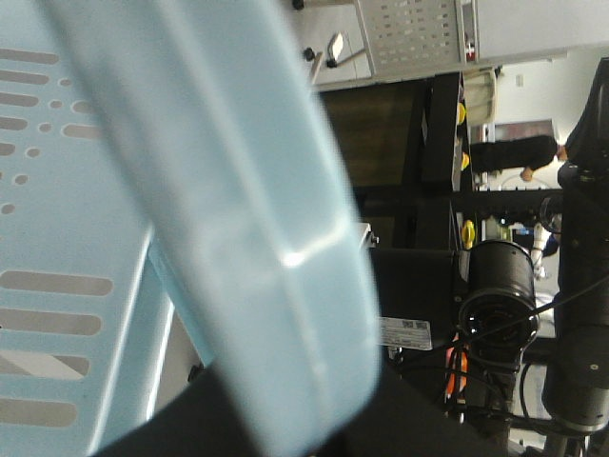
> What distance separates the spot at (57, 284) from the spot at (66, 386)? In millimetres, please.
about 45mm
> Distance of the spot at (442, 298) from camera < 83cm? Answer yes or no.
yes
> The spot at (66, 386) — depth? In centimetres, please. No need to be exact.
about 19cm
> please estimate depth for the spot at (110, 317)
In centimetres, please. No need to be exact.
about 21cm
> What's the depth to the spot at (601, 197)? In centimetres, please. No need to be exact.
about 34cm
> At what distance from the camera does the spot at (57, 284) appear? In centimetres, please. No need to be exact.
about 21cm
